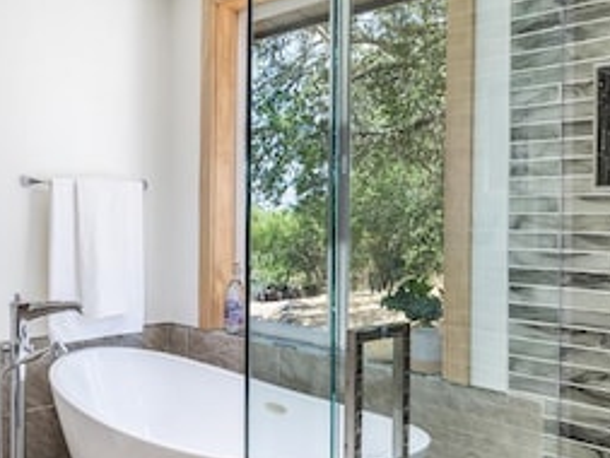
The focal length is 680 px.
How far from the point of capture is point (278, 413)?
1.56m

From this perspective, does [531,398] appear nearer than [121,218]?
Yes

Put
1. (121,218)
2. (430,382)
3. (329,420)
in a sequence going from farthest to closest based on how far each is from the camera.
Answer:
1. (121,218)
2. (430,382)
3. (329,420)

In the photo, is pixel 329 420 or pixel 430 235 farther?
pixel 430 235

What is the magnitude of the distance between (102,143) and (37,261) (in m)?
0.62

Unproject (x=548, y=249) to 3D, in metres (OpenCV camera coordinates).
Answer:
(0.66, 0.05, 2.04)

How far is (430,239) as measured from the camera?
1.80 metres

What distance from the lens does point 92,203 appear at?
9.30 feet

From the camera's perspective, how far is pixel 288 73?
5.16 feet

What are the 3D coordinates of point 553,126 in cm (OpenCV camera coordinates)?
(66, -29, 201)

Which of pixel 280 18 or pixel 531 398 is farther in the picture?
pixel 531 398

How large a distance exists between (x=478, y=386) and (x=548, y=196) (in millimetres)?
563

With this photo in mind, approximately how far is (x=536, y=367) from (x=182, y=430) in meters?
1.39

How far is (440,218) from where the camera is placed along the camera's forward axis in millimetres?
1836

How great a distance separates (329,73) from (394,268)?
0.48 metres

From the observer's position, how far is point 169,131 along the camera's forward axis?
3297 mm

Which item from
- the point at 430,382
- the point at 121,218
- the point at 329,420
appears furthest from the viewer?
the point at 121,218

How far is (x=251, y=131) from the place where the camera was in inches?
62.6

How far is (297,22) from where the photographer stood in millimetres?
1551

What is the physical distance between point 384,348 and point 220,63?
1.89 m

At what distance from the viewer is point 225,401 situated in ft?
9.01

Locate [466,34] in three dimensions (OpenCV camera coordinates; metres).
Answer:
(0.41, -0.52, 1.89)

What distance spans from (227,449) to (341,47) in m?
1.64
